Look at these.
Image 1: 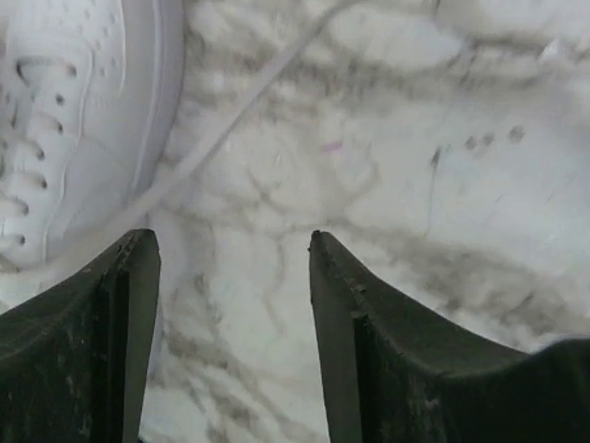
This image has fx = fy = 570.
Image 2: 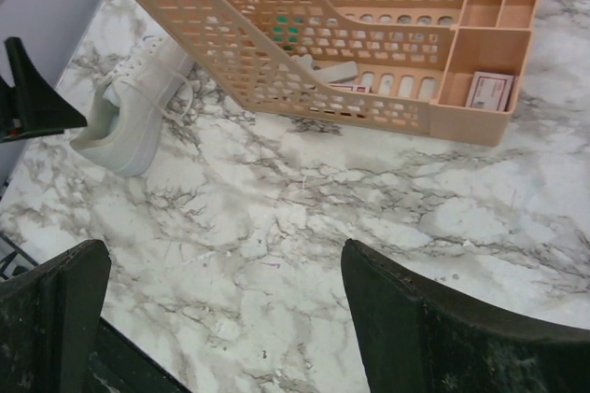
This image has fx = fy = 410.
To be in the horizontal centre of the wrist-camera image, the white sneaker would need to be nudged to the right.
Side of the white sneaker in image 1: left.
